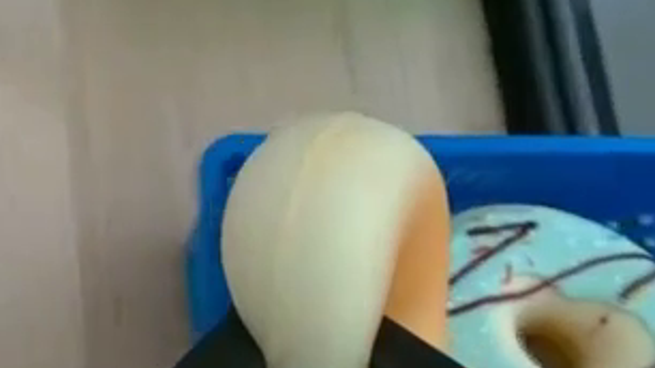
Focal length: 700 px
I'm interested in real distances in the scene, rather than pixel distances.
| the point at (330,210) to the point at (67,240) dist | 4.4 in. |
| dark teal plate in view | No. |
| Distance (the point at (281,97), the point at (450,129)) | 2.6 in. |
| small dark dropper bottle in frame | No. |
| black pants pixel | No black pants visible. |
